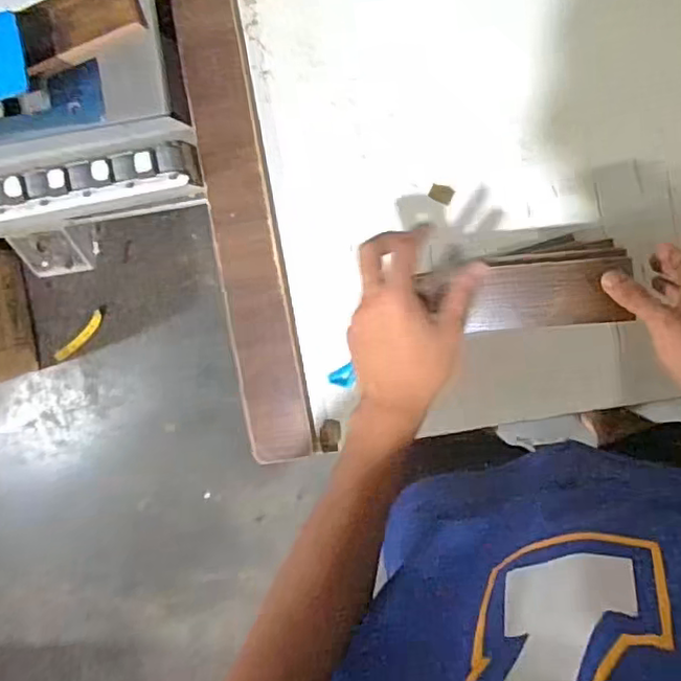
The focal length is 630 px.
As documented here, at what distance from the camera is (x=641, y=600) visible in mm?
353

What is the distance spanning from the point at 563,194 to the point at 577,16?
197 mm

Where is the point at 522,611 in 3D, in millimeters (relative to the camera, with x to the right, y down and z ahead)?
(112, 159, 385)

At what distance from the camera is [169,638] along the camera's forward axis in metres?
1.847

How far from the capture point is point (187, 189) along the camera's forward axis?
2.337 feet

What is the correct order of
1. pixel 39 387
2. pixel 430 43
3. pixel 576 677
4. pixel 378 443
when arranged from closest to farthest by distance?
pixel 576 677
pixel 378 443
pixel 430 43
pixel 39 387

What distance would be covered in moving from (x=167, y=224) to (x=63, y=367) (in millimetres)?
468

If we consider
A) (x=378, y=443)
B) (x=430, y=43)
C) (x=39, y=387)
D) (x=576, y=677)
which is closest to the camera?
(x=576, y=677)

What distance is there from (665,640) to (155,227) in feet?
5.073

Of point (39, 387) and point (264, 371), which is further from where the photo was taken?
point (39, 387)

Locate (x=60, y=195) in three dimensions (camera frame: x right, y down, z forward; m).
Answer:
(-0.298, -0.163, 0.714)

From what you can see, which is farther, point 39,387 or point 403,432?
point 39,387

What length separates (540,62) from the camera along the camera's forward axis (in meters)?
0.645

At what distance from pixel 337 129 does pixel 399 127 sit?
7.1 cm

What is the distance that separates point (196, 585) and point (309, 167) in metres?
1.477

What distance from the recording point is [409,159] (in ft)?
2.255

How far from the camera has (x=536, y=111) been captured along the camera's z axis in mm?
652

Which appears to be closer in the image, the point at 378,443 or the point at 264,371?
the point at 378,443

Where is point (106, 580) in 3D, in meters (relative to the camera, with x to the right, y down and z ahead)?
(-0.599, 0.616, 1.837)

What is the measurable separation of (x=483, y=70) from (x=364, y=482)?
0.463 m

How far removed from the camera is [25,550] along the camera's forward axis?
1.924 meters

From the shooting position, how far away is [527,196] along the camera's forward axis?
661 mm

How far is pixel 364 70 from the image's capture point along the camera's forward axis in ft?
2.255
